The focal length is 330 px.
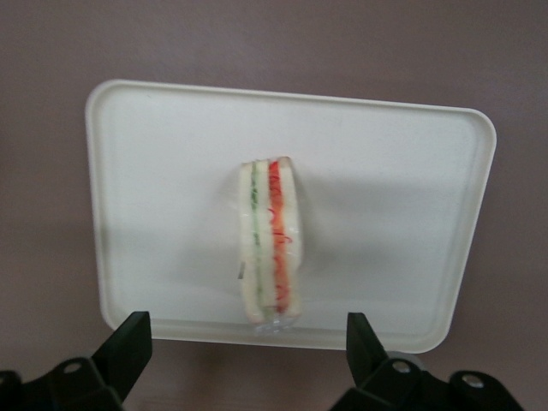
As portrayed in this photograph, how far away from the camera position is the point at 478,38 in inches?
11.41

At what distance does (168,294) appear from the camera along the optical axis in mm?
359

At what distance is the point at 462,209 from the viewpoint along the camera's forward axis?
33.3 cm

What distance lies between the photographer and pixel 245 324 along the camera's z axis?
1.209ft

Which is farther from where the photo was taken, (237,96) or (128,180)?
(128,180)

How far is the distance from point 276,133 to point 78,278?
0.860 feet

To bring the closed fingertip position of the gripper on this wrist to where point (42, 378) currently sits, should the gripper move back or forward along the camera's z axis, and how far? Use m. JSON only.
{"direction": "back", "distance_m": 0.060}

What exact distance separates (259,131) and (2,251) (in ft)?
0.980

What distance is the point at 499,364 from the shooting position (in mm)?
386

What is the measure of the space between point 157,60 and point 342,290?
0.951 ft

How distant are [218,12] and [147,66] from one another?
79mm

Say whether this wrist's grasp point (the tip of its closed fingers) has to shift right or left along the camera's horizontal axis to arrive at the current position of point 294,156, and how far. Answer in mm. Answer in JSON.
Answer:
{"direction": "right", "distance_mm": 29}

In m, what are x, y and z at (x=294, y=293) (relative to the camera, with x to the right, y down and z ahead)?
(0.014, 0.064, 0.256)

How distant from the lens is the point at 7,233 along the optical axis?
34.1 cm

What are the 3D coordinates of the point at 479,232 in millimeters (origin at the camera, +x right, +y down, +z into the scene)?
(209, 23, 340)

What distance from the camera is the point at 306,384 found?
0.394 meters

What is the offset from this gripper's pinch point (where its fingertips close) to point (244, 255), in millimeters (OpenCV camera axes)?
(-14, -15, 109)

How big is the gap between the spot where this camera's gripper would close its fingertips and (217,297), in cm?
20.8

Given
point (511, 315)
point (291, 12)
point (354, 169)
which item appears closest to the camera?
point (291, 12)

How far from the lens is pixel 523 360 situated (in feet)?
1.261

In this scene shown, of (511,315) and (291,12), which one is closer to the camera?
(291,12)

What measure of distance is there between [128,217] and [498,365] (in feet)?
1.469

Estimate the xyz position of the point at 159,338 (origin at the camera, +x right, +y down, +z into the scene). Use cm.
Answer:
(-13.1, 14.4, 37.0)

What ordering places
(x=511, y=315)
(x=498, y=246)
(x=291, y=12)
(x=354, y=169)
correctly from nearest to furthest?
(x=291, y=12) → (x=354, y=169) → (x=498, y=246) → (x=511, y=315)

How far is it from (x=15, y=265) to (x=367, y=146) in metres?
0.385

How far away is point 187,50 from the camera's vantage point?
0.963 feet

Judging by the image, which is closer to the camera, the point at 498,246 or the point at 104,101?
the point at 104,101
